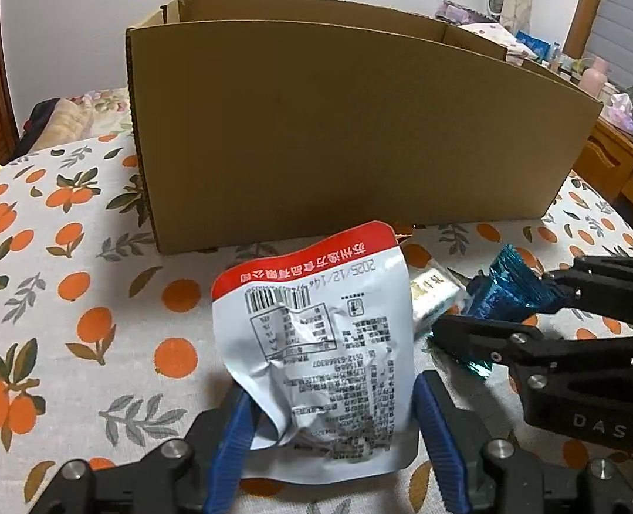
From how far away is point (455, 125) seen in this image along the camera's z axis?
7.03 inches

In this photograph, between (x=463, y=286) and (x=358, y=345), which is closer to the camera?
(x=358, y=345)

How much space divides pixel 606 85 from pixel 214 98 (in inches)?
69.51

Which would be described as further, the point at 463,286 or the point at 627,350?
the point at 463,286

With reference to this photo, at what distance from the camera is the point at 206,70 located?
0.125 meters

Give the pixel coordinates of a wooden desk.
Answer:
(619, 160)

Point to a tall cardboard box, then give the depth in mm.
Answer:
(344, 131), 165 mm

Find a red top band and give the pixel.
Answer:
[311,261]

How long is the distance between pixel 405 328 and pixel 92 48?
2.127 metres

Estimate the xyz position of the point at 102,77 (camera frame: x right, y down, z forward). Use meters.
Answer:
(-1.183, -1.005, 1.551)

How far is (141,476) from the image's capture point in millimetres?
62

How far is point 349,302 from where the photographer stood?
109mm

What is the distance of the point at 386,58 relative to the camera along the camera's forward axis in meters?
0.140

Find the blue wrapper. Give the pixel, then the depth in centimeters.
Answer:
[508, 286], 16.2 centimeters

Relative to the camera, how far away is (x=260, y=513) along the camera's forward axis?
0.104 m

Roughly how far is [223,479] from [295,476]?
1.81 inches

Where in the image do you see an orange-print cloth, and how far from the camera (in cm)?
(50,366), 13.1 cm

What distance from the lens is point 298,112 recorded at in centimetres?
15.2

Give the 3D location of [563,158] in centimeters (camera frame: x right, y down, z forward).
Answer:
(18.7, -8.0, 22.2)

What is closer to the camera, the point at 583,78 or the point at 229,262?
the point at 229,262

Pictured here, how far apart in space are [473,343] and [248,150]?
13.3 centimetres

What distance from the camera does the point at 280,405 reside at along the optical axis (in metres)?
0.100
